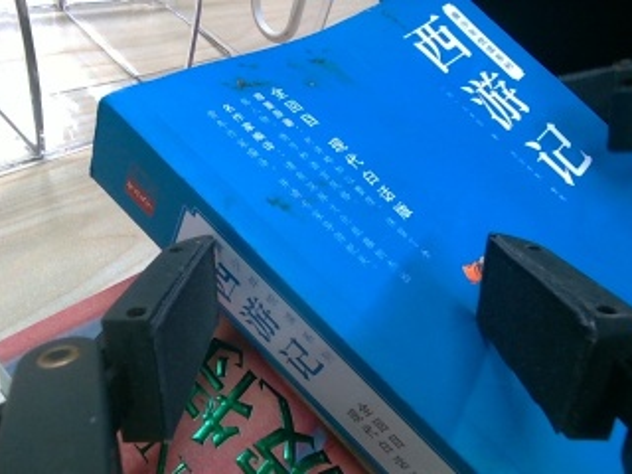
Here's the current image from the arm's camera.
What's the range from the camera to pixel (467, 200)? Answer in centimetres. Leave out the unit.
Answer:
13.0
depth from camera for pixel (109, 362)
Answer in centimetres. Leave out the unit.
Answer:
6.3
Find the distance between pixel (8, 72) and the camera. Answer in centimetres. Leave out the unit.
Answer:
22.7
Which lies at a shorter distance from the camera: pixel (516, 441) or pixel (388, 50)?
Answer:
pixel (516, 441)
